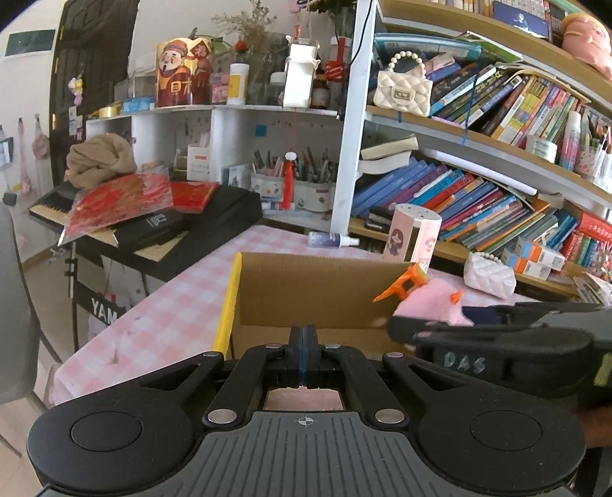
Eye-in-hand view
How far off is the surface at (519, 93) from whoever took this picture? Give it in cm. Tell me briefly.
The camera depth at the surface at (519, 93) is 44.4 cm.
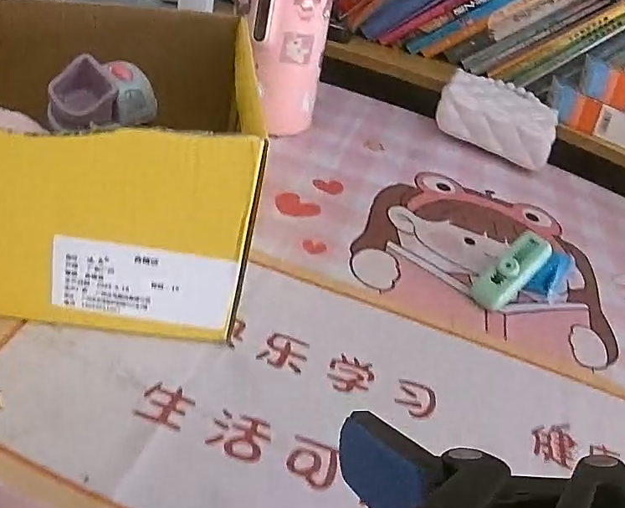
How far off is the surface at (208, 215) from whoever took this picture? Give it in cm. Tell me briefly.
The camera depth at the surface at (208, 215) is 27.3 cm.
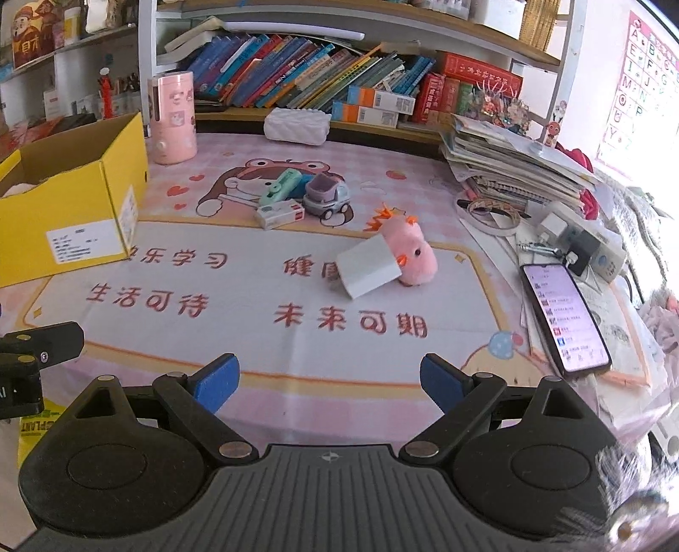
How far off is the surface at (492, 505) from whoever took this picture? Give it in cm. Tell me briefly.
The camera depth at the surface at (492, 505) is 3.7 cm.
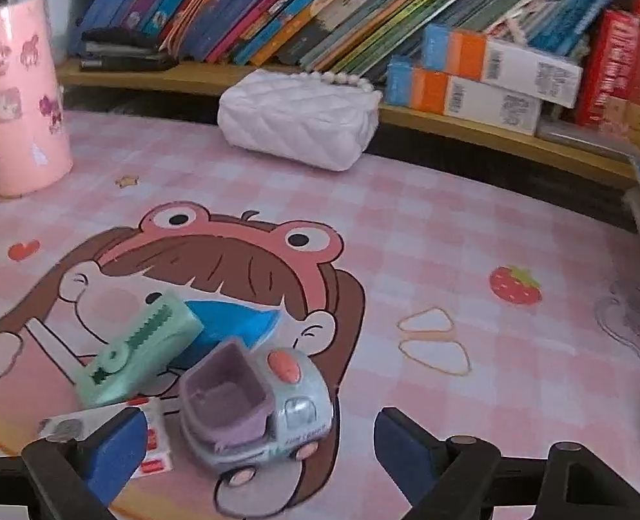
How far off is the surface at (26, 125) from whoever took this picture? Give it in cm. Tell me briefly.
The camera depth at the surface at (26, 125) is 31.7 cm.
